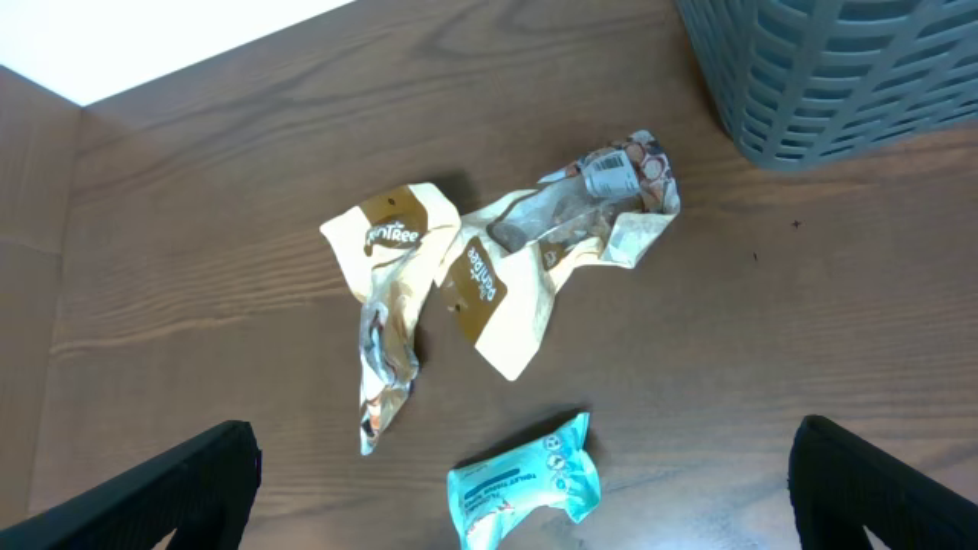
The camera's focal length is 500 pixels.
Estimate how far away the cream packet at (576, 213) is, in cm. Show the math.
True span ≈ 22.0 cm
Edge pixels: (460, 324), (654, 140)
Apparent span = √((654 − 460)² + (324 − 140)²) = 267 px
Depth = focal length × true span / apparent span = 500 × 22.0 / 267 = 41.2 cm
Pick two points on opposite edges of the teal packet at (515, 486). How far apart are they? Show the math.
True span ≈ 11.3 cm
Edge pixels: (450, 507), (593, 463)
Apparent span = √((593 − 450)² + (507 − 463)²) = 150 px
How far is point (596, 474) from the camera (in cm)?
37.3
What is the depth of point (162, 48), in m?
0.613
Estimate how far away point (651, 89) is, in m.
0.434
